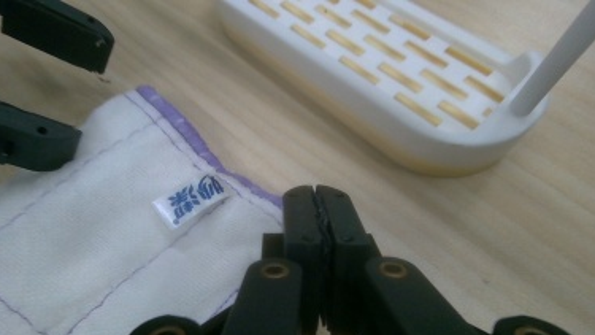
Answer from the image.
Q1. Along whichever side is longest, how long is the small label at column 189, row 197 in centimetres? No need to be exact. Don't use digits.
A1. Two centimetres

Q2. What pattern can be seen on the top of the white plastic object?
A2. It has rows of elongated slots.

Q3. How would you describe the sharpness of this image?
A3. Slightly soft and grainy

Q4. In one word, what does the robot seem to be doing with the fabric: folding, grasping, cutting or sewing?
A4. Grasping

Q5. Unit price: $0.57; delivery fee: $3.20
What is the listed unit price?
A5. $0.57

